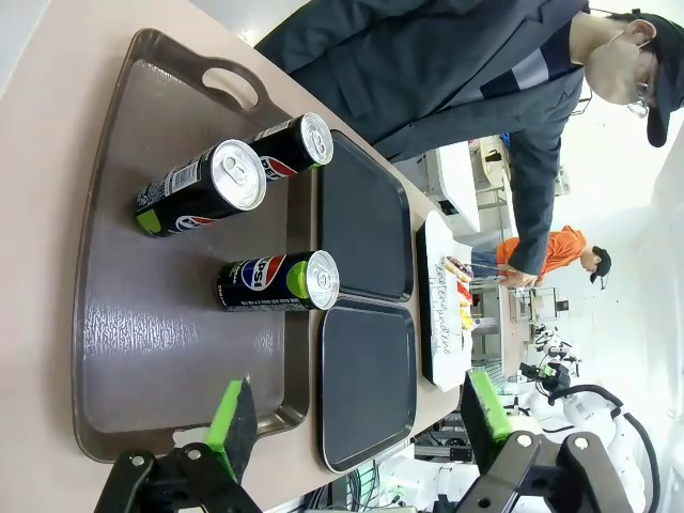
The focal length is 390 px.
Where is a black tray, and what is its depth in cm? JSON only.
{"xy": [364, 202], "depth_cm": 68.2}
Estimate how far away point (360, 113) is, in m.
0.716
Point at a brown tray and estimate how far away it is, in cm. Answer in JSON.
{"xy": [157, 353], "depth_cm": 31.1}
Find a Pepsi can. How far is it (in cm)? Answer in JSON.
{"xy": [297, 144], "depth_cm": 33.5}
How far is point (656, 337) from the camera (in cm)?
317.6
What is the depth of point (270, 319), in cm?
44.3
